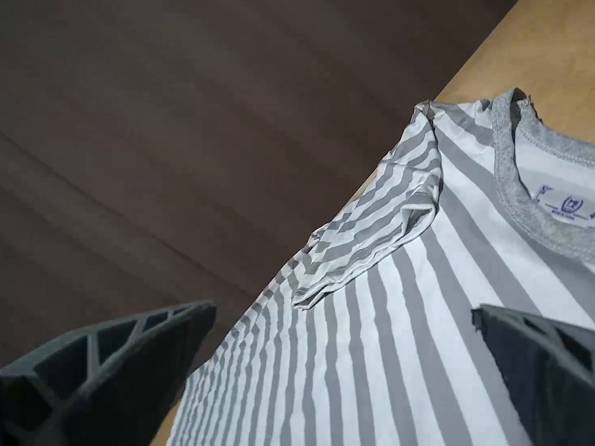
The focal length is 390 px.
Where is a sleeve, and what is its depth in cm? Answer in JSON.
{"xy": [398, 207], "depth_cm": 35.9}
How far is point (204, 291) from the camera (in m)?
1.172
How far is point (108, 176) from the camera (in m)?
1.012
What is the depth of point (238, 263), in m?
1.139
